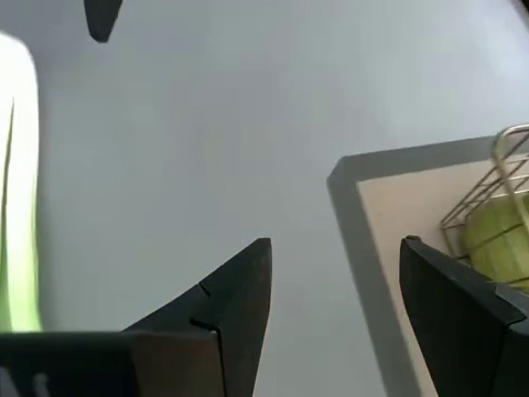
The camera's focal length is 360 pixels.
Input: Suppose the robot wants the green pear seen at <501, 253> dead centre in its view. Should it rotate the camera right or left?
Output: right
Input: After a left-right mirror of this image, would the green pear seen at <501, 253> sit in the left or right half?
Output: left
